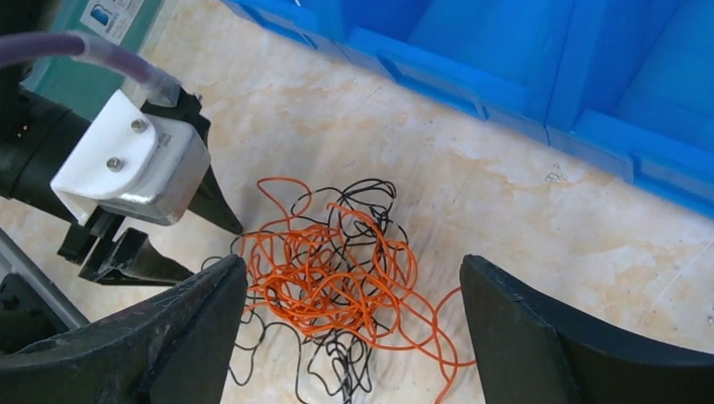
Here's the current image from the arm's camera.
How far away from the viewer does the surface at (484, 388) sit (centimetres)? 12.2 centimeters.
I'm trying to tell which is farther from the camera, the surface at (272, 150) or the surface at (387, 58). The surface at (272, 150).
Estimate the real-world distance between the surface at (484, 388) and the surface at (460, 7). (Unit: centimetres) 27.2 centimeters.
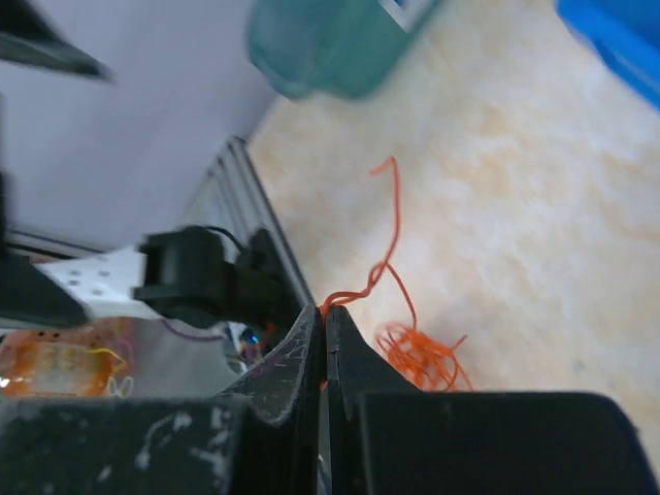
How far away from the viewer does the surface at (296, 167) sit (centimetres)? 56.0 centimeters.
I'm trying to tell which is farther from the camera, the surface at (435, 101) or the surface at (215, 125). The surface at (215, 125).
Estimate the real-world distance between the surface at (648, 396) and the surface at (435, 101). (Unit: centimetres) 29.2 centimeters.
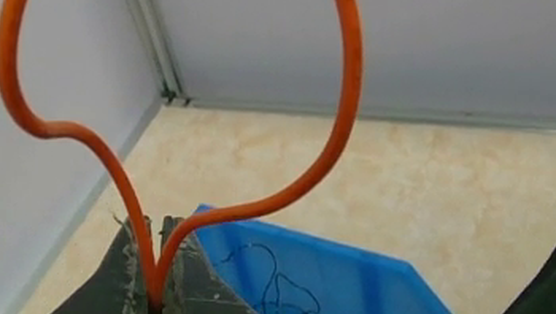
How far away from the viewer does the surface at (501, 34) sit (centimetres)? 83.5 centimeters.
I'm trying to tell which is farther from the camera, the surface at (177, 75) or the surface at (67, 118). The surface at (177, 75).
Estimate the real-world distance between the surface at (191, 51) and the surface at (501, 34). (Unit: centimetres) 41.6 centimeters.
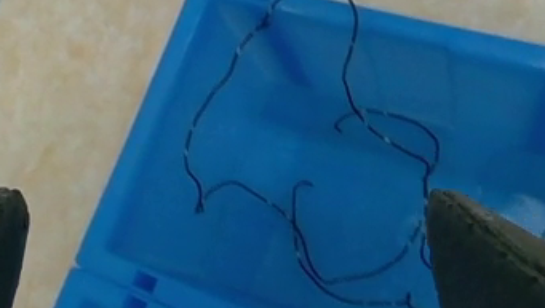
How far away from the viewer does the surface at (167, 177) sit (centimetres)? 33.9 centimeters.
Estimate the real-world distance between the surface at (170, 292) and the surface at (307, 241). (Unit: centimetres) 12.0 centimeters.
